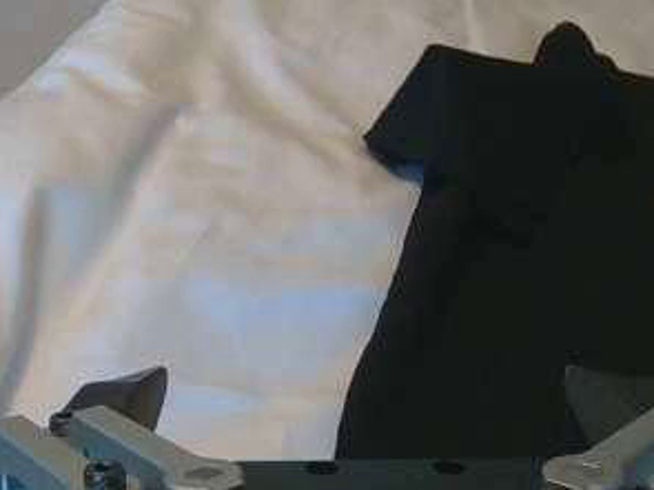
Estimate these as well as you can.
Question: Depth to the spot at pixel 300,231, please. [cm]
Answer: about 44.8cm

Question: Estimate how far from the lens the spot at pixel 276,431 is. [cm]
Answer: about 35.1cm

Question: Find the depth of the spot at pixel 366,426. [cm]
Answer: about 34.5cm

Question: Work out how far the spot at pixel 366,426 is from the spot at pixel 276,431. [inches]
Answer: about 1.4in

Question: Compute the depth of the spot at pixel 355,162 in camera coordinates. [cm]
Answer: about 50.6cm

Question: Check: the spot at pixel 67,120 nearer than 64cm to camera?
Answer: yes

